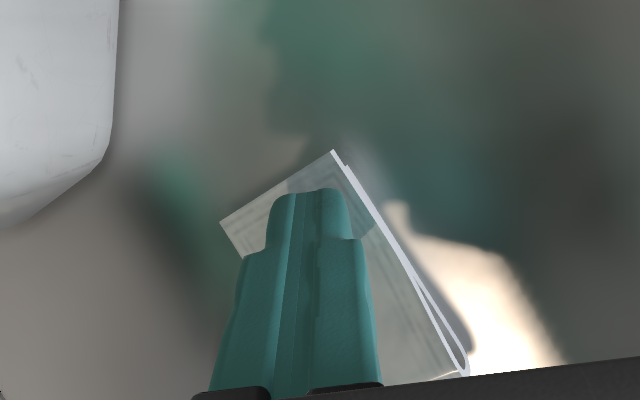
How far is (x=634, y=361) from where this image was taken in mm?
61

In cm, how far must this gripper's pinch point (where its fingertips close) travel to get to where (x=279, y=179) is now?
1.9

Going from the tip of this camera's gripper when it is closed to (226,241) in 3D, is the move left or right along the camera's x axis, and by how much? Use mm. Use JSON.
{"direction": "left", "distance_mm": 29}

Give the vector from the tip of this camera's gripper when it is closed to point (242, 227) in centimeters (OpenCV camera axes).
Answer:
(-2.2, 0.2, 1.3)

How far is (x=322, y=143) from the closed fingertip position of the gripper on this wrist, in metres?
0.02

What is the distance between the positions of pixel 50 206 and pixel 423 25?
15.8 cm

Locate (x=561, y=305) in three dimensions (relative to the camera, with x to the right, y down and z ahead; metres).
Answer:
(0.063, 0.027, 0.139)

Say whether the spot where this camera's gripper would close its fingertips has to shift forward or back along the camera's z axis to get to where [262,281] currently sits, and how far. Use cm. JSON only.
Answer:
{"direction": "back", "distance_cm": 4.2}

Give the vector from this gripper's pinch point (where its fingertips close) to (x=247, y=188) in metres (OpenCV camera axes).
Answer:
(-0.021, -0.010, 0.016)

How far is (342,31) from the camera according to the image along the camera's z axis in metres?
0.14

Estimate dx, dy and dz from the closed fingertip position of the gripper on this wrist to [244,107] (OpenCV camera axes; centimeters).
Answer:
(-2.1, -3.4, 0.8)

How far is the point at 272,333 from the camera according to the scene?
0.10m

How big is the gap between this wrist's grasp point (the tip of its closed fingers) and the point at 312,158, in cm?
1.9

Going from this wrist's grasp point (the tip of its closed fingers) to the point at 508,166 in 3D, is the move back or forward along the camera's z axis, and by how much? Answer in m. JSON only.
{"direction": "back", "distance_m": 0.018}

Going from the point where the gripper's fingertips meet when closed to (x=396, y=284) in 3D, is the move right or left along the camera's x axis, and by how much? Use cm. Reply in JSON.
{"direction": "right", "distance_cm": 2.3}

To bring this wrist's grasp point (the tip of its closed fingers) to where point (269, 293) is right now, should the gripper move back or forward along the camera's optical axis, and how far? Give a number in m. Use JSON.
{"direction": "back", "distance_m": 0.046}

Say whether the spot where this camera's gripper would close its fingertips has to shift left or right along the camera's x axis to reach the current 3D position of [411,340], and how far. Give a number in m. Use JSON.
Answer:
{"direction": "right", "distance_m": 0.027}

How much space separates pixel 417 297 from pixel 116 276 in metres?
0.12

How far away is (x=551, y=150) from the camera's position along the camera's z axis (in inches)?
5.09

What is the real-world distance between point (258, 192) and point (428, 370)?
0.07 m
